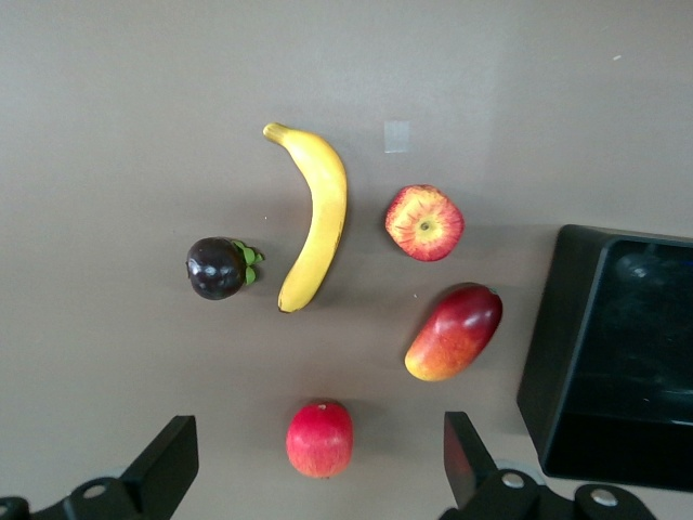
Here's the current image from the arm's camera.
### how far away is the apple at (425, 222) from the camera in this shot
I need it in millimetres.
375

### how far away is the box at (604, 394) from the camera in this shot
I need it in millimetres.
487

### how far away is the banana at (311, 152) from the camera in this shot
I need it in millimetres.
393

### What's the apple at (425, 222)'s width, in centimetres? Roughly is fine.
7

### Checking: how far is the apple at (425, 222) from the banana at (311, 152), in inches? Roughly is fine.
5

